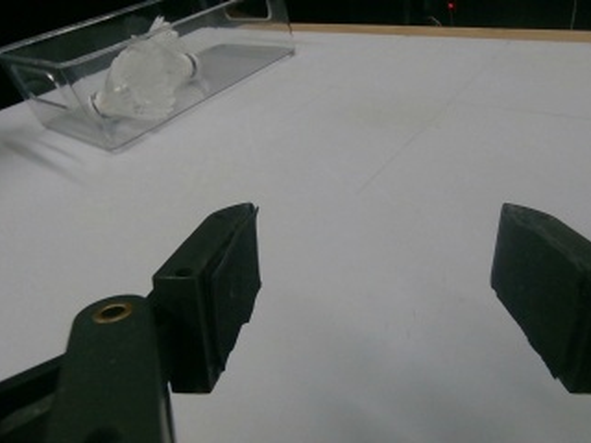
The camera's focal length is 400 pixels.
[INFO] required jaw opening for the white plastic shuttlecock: 0.09 m
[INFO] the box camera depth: 0.32 m
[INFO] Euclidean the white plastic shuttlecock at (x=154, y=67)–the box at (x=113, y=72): 0.04 m
